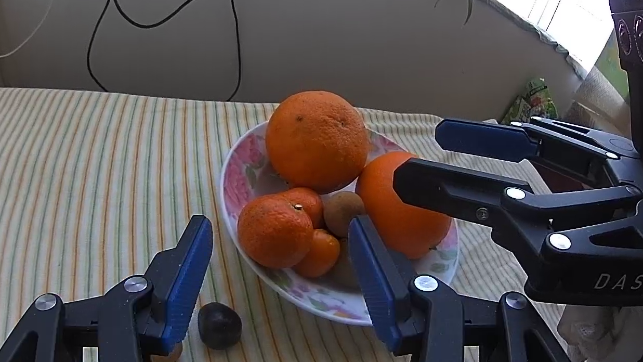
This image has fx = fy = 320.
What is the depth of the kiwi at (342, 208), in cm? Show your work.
Physical size: about 2.6 cm
Opposite edges: (327, 229), (355, 193)
Apparent size = sqrt((355 - 327)^2 + (229 - 193)^2) = 46 px
Distance from the camera = focal length * physical size / apparent size = 320 * 2.6 / 46 = 18.1 cm
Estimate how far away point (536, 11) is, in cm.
140.9
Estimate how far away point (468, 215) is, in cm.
9.7
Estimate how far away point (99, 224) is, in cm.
17.5
